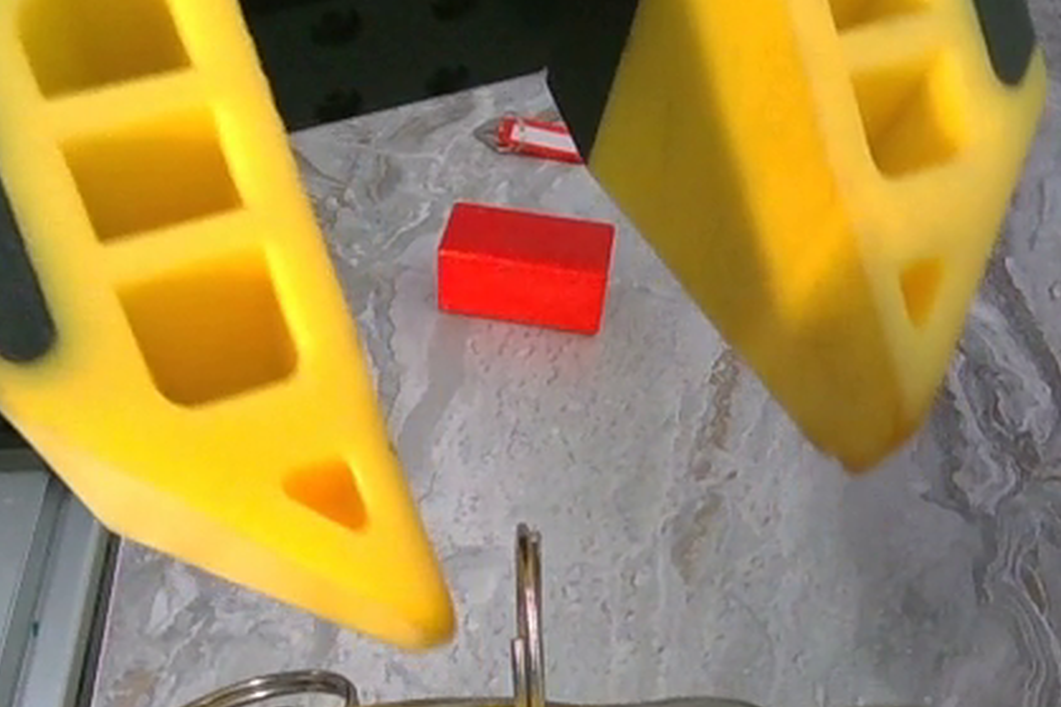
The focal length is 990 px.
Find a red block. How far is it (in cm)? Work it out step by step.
Location: (522, 267)
Edges: (438, 254), (605, 280)
Span in the image = √((605 − 438)² + (280 − 254)²) = 169 px
Physical span ≈ 5.9 cm
Distance from the camera = focal length × physical span ÷ span in the image = 990 × 5.9 ÷ 169 = 34.6 cm
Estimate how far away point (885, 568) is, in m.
0.302
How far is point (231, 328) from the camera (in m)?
0.077
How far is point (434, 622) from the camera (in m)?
0.075
